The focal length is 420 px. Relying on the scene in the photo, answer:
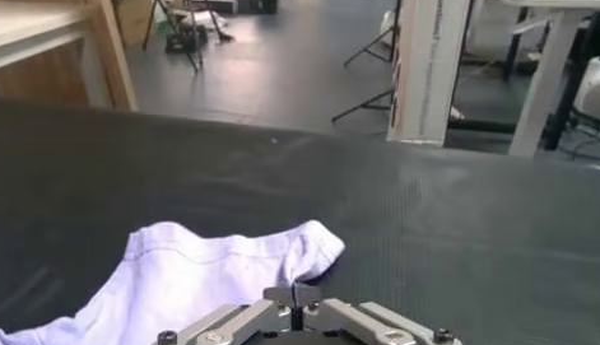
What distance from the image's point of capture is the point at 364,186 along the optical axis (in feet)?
1.059

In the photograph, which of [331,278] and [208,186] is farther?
[208,186]

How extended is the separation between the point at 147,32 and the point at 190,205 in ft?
12.240

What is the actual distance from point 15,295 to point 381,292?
0.208 metres

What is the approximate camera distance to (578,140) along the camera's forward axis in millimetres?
2103

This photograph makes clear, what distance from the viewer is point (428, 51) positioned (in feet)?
3.260

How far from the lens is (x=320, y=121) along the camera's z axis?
239.7 cm

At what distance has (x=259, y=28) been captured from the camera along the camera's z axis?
4156mm

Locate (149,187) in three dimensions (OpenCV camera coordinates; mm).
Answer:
(-117, 12, 318)

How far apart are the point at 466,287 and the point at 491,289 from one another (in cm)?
1.3

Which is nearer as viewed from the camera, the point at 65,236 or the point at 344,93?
the point at 65,236

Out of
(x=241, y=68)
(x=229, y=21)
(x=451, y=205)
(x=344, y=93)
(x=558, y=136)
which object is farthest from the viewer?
(x=229, y=21)

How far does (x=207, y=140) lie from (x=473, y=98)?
250.8cm

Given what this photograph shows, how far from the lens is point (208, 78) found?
118.43 inches

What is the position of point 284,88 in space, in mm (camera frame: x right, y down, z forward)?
(-107, -558, 2829)

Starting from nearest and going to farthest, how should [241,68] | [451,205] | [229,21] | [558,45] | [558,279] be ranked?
[558,279]
[451,205]
[558,45]
[241,68]
[229,21]

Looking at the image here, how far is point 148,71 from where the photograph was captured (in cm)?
312.9

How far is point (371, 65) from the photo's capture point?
317.3 centimetres

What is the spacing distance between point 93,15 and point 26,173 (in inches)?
32.94

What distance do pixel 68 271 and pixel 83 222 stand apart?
4.9cm

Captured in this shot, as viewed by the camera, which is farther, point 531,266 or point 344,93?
point 344,93

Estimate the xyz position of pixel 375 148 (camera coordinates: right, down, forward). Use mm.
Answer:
(65, -21, 374)

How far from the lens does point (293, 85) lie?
9.414 ft
